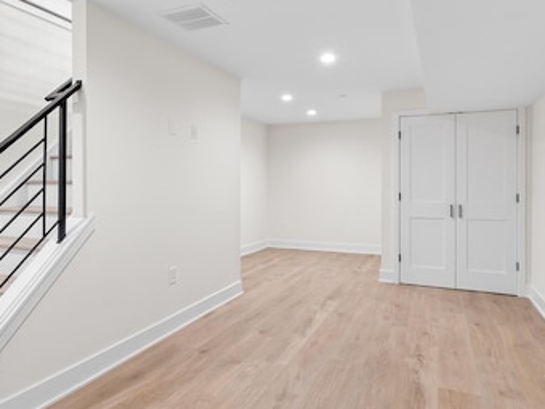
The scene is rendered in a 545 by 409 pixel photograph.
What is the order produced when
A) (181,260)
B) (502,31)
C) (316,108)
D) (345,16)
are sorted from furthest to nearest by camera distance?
(316,108)
(181,260)
(345,16)
(502,31)

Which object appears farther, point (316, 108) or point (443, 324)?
point (316, 108)

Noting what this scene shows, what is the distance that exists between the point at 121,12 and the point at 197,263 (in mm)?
2146

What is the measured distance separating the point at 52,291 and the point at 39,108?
1795 mm

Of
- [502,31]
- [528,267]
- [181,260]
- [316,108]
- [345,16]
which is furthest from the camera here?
[316,108]

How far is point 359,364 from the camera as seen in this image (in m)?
2.74

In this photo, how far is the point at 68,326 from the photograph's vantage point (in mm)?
2332

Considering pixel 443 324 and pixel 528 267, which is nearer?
pixel 443 324

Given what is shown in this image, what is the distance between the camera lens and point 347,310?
12.9ft

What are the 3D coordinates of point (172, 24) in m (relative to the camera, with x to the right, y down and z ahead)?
(-0.73, -1.32, 2.75)

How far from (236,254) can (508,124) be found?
11.0 ft

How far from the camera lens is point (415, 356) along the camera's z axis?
2.86m

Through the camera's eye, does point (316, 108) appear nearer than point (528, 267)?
No

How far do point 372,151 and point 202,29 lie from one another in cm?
462

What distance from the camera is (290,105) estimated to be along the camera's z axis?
5612mm

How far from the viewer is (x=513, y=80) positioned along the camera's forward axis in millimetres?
3191

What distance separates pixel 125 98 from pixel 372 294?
10.9 feet

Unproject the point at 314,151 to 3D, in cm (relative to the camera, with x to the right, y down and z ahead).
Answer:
(80, -103, 724)

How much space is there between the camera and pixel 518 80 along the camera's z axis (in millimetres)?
3193

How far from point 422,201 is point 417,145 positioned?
26.9 inches

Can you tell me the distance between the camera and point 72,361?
93.6 inches

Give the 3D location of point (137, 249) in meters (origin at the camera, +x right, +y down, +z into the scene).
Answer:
(-0.98, 0.31, 2.85)

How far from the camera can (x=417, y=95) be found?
4611 mm
